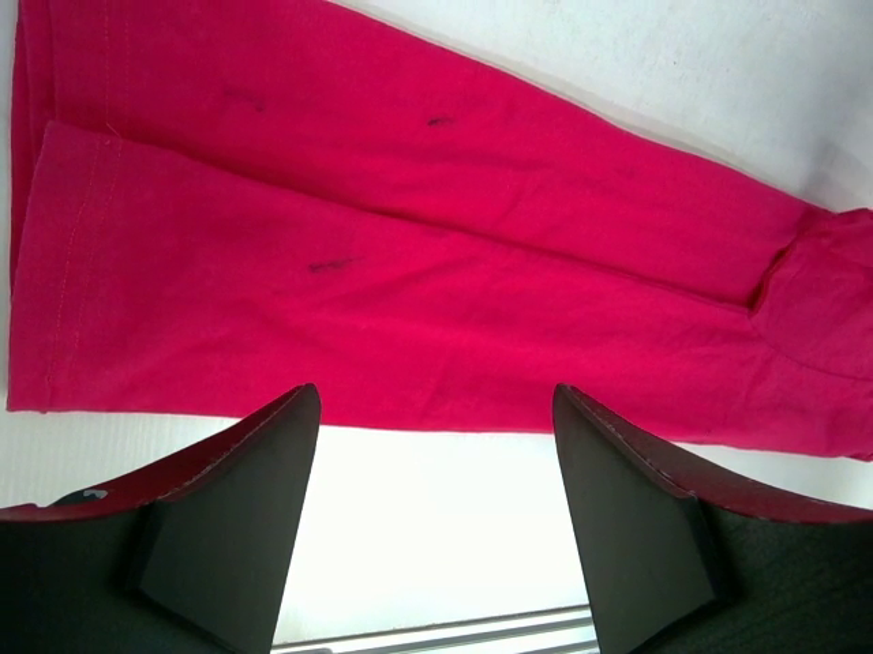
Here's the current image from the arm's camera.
In this image, is the pink cloth at pixel (287, 194) less than 6.2 cm from the tips of the fingers? Yes or no? -> no
